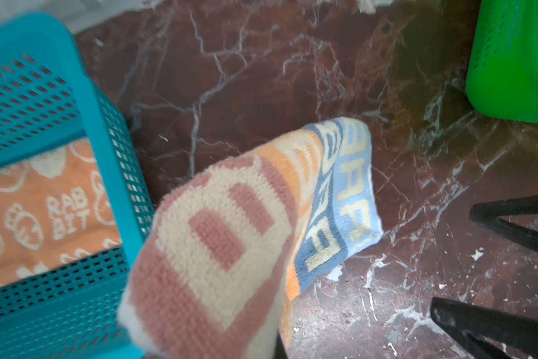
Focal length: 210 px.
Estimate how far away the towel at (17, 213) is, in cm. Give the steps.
Actual size ≈ 12.5 cm
Opposite edges: (1, 168), (40, 273)
Size in the image = √((40 − 1)² + (273 − 168)²) = 112 px
Depth = focal length × actual size / size in the image = 210 × 12.5 / 112 = 23.4 cm
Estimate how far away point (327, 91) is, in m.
0.250
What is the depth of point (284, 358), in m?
0.063
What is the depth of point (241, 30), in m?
0.256
